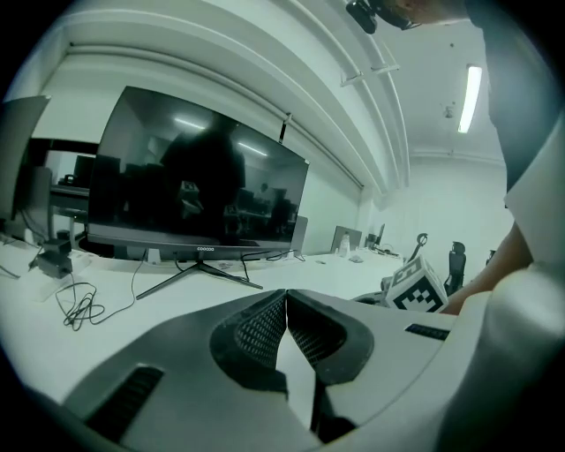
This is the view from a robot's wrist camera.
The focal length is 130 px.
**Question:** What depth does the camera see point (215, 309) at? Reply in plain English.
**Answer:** The distance from the camera to point (215, 309) is 2.7 inches.

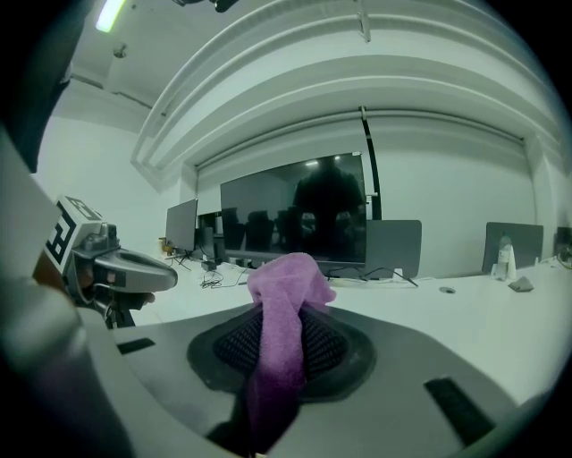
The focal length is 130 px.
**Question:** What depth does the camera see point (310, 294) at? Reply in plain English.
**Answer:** The distance from the camera to point (310, 294) is 4.1 inches.

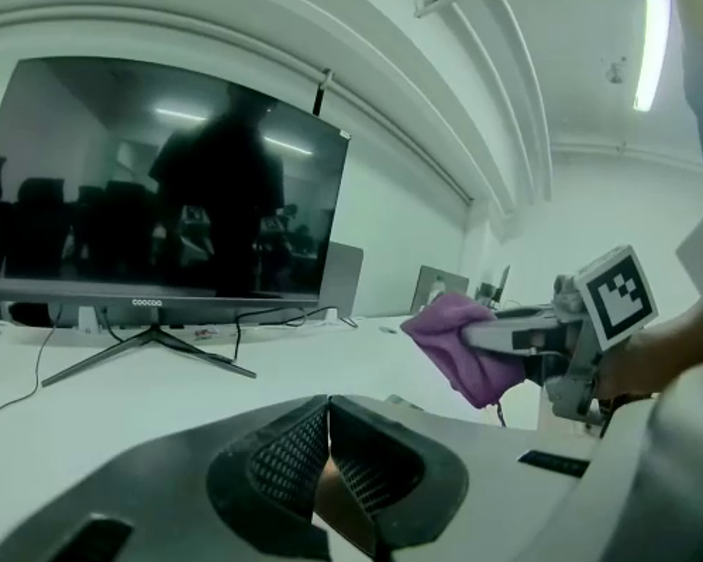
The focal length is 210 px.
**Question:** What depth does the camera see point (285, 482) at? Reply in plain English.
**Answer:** The distance from the camera to point (285, 482) is 2.3 inches.

